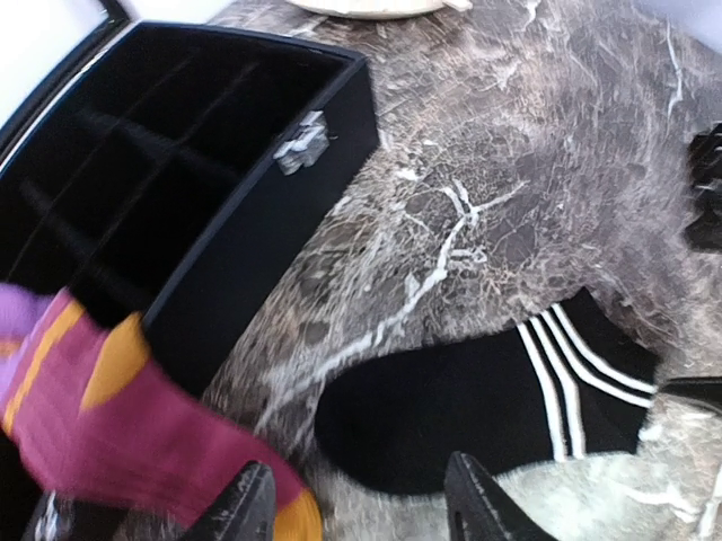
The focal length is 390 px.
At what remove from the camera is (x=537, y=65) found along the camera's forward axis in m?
0.265

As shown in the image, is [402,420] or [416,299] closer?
[402,420]

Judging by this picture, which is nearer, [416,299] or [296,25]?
[416,299]

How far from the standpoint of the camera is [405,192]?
236 mm

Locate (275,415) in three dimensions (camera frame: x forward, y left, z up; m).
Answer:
(0.196, 0.041, -0.077)

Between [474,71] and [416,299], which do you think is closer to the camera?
[416,299]

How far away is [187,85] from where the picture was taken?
0.253 meters

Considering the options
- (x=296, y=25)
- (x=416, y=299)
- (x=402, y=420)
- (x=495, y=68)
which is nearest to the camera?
(x=402, y=420)

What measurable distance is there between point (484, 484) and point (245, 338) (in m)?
0.169

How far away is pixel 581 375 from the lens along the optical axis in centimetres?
17.7

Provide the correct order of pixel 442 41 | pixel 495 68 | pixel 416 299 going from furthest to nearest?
1. pixel 442 41
2. pixel 495 68
3. pixel 416 299

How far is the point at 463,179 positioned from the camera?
0.233m

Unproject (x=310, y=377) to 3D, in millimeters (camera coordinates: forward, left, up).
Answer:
(202, 22, -56)

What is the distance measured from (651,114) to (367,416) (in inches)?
12.46

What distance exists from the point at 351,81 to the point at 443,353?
14.8 cm

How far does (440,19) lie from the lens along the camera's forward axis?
0.997 feet

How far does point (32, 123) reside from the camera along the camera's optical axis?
246 millimetres

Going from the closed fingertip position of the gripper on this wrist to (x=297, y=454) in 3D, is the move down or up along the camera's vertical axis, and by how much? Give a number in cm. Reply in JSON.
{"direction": "down", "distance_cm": 4.2}

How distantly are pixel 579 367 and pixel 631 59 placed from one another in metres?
0.299

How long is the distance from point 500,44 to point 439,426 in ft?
1.003

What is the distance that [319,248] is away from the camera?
23.0 centimetres

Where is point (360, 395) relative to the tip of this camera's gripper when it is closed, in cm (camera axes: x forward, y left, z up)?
(10.2, -0.2, -1.0)

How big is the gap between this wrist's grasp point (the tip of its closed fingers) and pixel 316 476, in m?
0.105

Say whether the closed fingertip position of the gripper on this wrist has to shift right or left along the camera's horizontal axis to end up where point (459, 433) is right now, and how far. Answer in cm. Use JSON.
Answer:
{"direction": "right", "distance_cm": 5.2}

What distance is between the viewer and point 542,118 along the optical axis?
0.798ft

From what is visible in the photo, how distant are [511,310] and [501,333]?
0.014 metres

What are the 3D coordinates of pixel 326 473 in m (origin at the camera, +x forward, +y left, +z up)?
(0.181, 0.013, -0.104)
